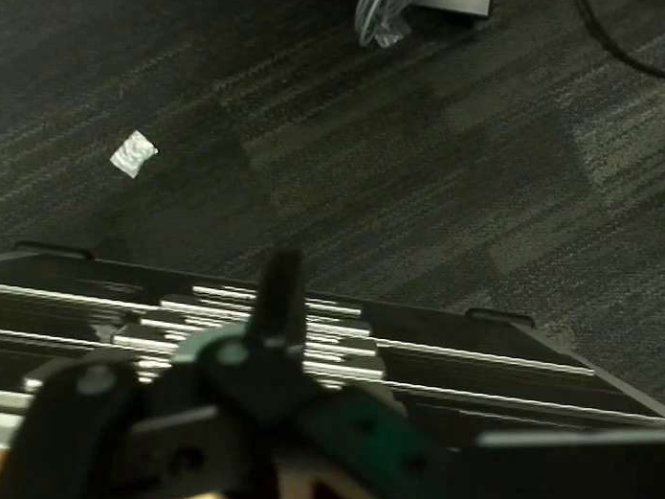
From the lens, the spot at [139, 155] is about 1.14 m away.
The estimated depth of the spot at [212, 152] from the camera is 1.14 m.
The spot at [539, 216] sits 1.15 m from the camera.
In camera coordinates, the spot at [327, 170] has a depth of 1.14 m.
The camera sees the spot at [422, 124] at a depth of 1.14 m.
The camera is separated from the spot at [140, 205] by 1.15 m.
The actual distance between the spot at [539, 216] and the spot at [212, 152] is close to 0.55 m.
